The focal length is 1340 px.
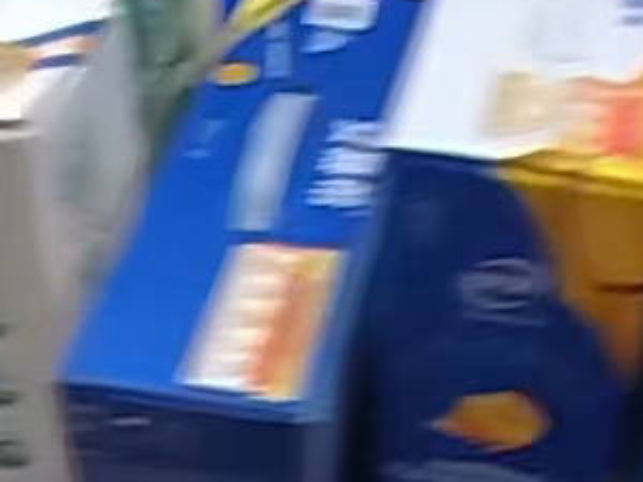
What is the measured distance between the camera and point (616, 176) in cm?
47.3

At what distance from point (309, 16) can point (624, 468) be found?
0.310m

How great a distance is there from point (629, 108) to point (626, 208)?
1.90 inches

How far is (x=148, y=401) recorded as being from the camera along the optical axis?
1.726 ft

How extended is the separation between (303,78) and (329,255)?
13.7 centimetres

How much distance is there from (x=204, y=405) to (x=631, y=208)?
0.180 m

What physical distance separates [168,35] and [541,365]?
0.269 m

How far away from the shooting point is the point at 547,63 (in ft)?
1.720

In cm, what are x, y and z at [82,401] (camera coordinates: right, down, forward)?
(-9.3, 6.3, 53.2)

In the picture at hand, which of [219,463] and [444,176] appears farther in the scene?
[219,463]

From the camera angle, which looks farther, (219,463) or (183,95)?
(183,95)

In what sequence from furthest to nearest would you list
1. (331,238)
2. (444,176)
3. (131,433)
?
(331,238), (131,433), (444,176)

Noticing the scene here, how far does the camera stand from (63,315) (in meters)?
0.612

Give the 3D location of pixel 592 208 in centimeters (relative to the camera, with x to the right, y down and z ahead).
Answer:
(9.8, -1.2, 47.9)

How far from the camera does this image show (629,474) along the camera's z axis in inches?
21.76

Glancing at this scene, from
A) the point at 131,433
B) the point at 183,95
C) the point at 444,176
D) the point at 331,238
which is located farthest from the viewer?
the point at 183,95

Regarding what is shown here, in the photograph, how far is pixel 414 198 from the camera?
494 millimetres

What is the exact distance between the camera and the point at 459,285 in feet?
1.694

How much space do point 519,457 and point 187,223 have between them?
0.179m

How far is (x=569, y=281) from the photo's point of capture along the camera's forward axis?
19.72 inches

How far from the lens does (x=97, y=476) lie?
0.562 meters

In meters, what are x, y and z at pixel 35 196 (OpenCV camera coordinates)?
(-0.118, -0.018, 0.566)

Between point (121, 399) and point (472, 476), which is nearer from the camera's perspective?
point (121, 399)
